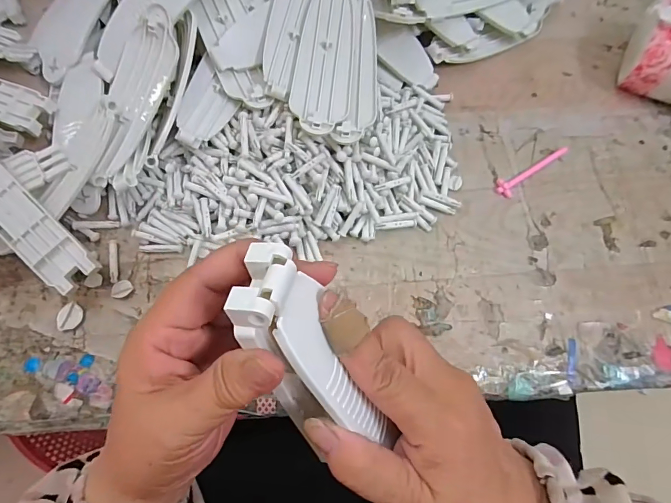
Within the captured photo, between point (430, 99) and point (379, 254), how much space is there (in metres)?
0.175

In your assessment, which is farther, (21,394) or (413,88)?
(413,88)

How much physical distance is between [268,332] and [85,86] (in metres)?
0.372

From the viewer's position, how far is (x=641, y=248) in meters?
0.393

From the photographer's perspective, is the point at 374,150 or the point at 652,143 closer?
the point at 374,150

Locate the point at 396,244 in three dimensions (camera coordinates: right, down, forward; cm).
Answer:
(5.7, -0.6, 38.3)

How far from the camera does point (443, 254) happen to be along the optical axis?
14.97 inches

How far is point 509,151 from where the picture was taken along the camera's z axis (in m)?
0.422

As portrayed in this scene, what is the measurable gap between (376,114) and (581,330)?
266 millimetres

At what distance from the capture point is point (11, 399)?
325 mm

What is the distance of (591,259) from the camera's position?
38.8 cm

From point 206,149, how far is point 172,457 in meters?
0.284

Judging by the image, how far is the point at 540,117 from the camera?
0.437 meters

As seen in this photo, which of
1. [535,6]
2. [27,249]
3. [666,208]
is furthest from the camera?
[535,6]

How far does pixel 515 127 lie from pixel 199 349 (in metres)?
0.395

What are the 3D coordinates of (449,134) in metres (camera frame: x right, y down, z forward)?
(0.115, -0.119, 0.419)

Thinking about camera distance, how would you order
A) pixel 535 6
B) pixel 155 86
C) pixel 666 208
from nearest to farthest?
pixel 155 86 < pixel 666 208 < pixel 535 6

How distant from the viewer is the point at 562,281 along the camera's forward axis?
1.241 feet

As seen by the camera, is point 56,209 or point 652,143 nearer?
point 56,209

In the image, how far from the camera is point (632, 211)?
40.7cm

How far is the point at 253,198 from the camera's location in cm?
35.8

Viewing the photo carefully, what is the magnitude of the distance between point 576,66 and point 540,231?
211mm

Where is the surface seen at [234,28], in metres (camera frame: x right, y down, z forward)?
(-0.096, -0.211, 0.387)
